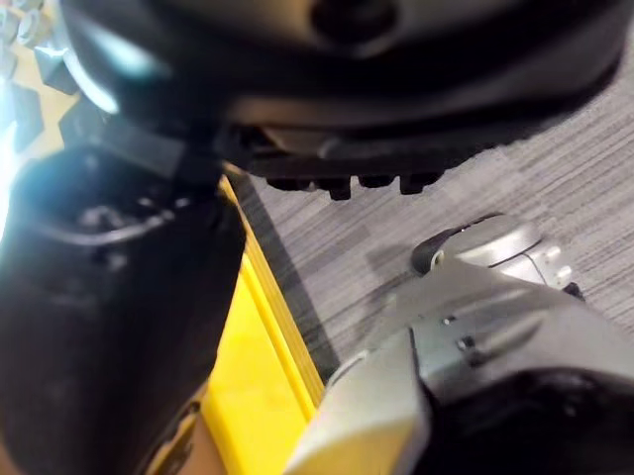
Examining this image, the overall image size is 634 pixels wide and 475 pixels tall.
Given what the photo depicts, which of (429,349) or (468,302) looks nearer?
(429,349)

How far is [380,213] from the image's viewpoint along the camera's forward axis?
0.654 m

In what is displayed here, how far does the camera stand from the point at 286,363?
47.0 cm

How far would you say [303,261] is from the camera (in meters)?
0.712

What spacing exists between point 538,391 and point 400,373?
3.4cm

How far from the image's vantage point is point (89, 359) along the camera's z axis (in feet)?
0.137

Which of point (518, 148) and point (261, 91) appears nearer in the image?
point (261, 91)

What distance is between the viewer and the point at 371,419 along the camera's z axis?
0.074 meters

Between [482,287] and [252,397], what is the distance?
0.441 m

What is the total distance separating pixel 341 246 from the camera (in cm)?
68.2

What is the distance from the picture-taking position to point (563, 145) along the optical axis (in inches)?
21.47

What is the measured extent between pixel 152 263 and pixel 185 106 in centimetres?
2.4

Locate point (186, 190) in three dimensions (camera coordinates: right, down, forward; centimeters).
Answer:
(-2.3, -0.9, 5.0)

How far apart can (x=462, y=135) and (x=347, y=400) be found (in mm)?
74

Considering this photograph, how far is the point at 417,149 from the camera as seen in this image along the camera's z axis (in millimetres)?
62

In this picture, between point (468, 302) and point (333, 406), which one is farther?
point (468, 302)

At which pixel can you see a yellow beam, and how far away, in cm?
[258, 375], 49.2 cm

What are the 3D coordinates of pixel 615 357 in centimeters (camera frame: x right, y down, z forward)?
(6.8, 2.6, 7.1)
